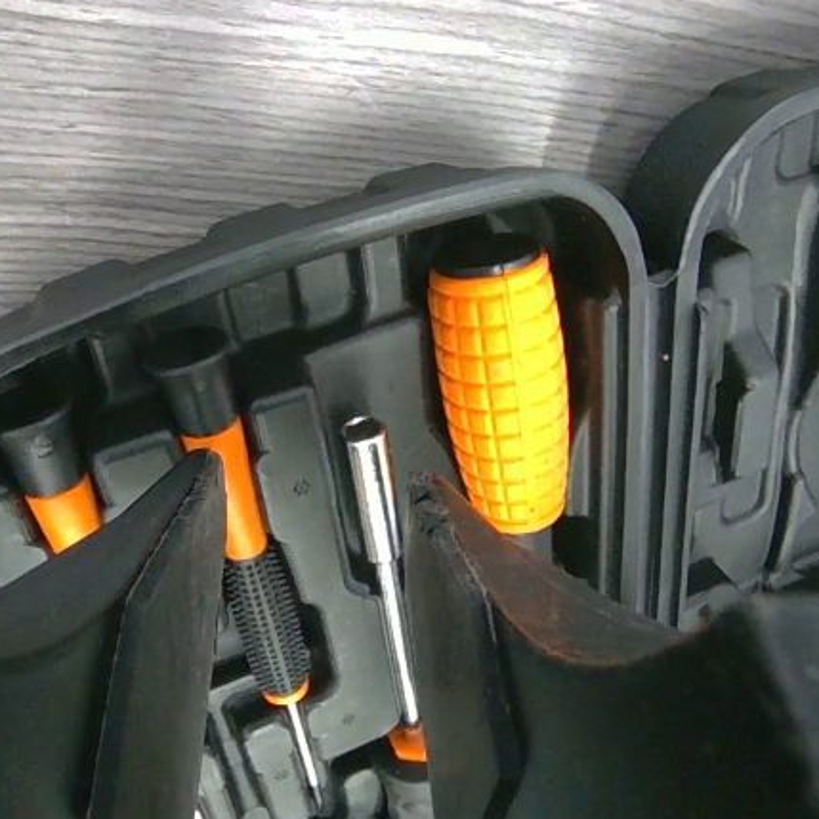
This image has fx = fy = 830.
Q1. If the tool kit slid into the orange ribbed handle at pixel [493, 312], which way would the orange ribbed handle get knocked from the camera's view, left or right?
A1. left

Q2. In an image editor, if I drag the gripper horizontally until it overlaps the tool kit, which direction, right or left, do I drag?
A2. right

